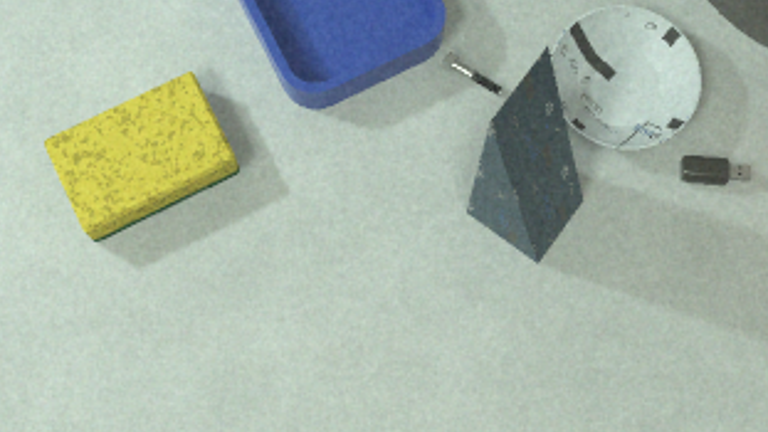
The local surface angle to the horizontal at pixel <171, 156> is 0°.
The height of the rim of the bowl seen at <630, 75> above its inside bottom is 2 centimeters.
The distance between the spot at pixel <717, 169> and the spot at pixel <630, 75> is 7 centimeters.
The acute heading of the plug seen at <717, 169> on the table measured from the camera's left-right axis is 5°.
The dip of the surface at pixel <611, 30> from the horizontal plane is 44°.
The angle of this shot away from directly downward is 13°.
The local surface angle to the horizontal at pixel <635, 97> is 0°.
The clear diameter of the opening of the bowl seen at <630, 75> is 8 centimeters.
